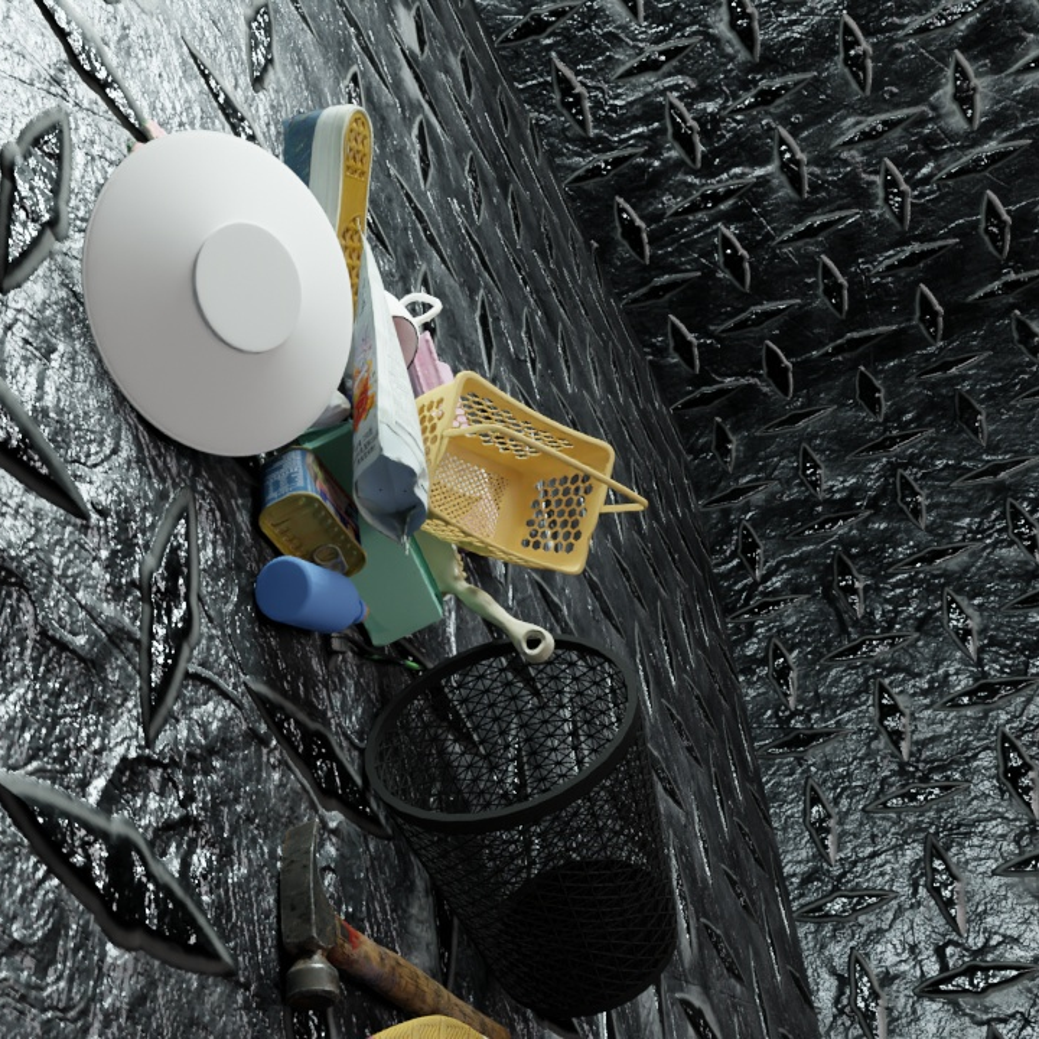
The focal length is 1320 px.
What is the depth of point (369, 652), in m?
1.110
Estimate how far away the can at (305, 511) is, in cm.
102.9
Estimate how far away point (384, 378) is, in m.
1.052
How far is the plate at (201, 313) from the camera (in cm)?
92.4
